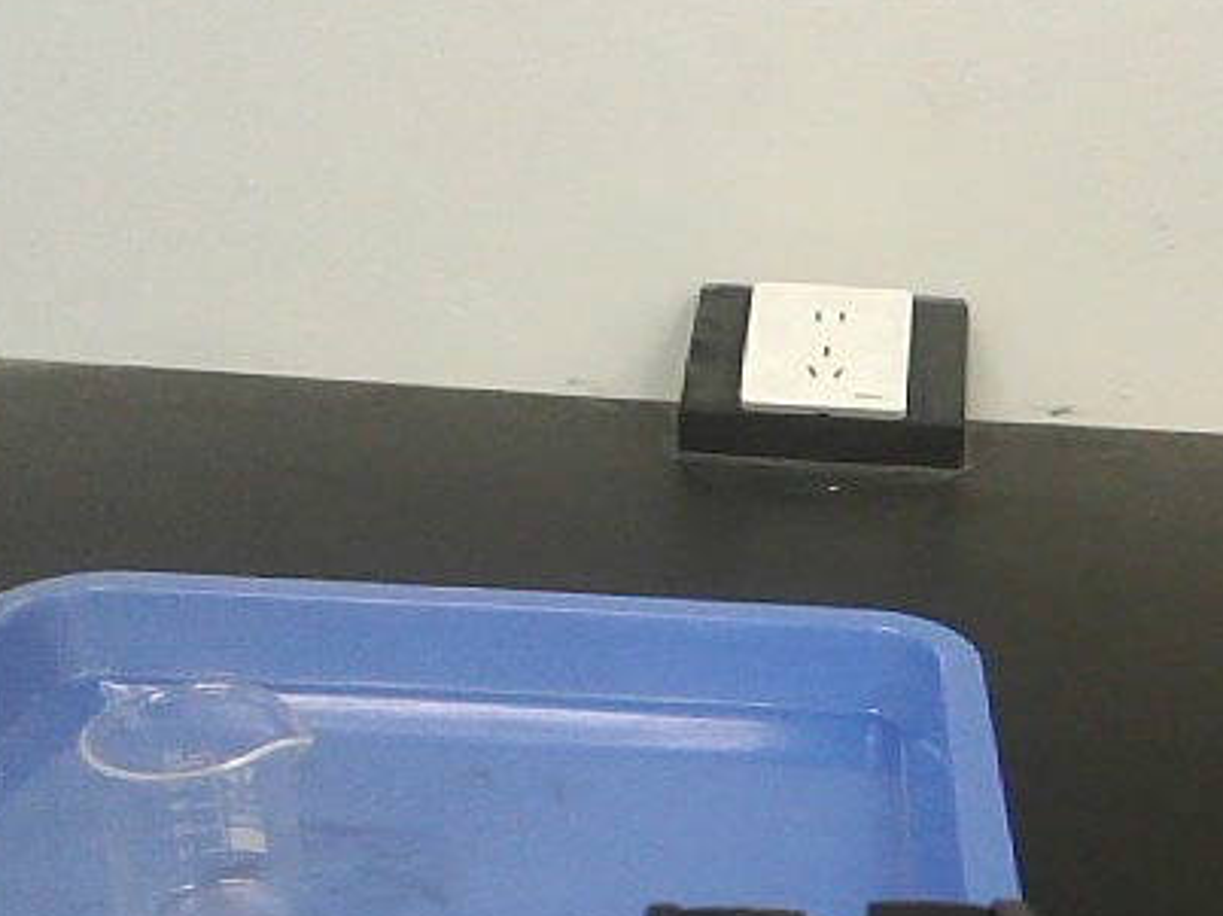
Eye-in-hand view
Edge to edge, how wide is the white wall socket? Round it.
8 cm.
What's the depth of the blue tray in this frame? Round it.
49 cm.
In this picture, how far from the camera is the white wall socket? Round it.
79 cm.
